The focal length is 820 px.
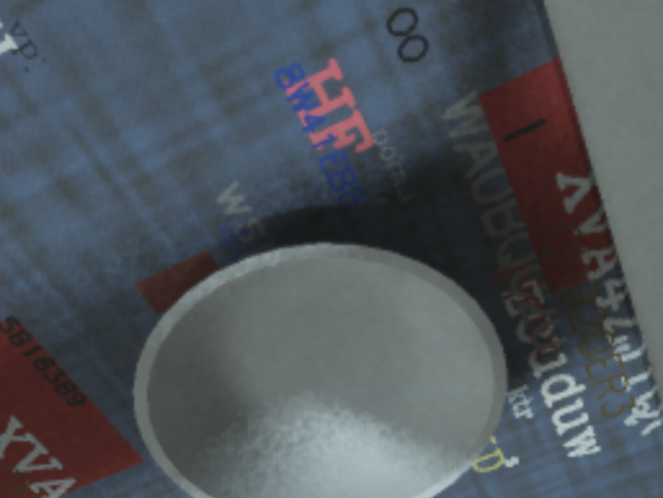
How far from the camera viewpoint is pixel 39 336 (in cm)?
19.5

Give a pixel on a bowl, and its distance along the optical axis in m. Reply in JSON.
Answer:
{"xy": [321, 385], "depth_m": 0.204}

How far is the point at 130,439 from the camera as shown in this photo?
8.41 inches

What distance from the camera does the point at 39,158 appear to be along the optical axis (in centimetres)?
17.3

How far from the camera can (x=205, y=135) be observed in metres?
0.174
